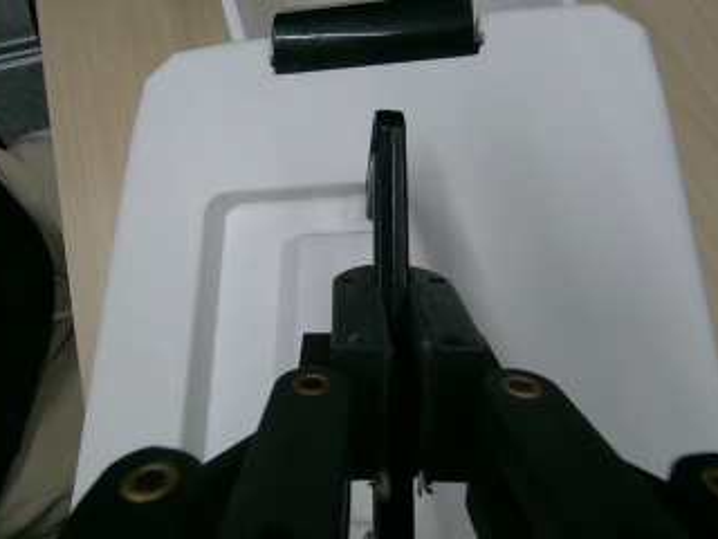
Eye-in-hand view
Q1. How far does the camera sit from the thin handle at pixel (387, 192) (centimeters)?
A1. 9.6 cm

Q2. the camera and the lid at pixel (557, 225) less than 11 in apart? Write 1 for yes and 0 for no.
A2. 1

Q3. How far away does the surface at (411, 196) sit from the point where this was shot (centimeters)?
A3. 13.8 cm

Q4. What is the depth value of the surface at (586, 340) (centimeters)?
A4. 10.7 cm

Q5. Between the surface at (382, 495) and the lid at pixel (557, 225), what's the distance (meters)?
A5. 0.078 m

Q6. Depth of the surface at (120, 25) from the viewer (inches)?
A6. 16.4 in

